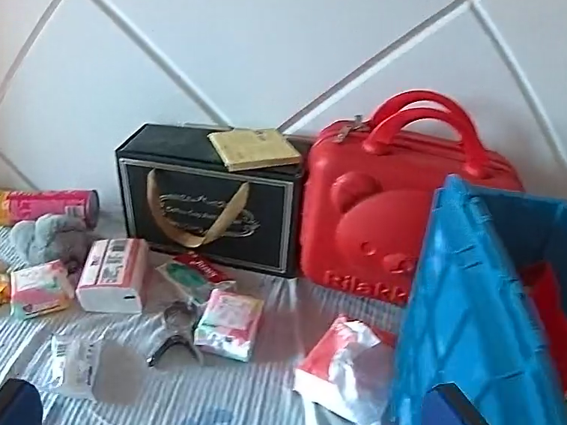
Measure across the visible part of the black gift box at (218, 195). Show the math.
Real span ~ 27.8 cm
Edge pixels: (119, 176), (300, 211)
Span in the image = sqrt((300 - 119)**2 + (211 - 176)**2) = 184 px
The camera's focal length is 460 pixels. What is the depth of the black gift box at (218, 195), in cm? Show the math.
Depth = focal length * real span / span in the image = 460 * 27.8 / 184 = 69.5 cm
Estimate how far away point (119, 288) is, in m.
0.624
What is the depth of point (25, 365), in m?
0.572
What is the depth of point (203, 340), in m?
0.577
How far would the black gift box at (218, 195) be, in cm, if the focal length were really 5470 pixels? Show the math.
Depth = focal length * real span / span in the image = 5470 * 27.8 / 184 = 826.4 cm
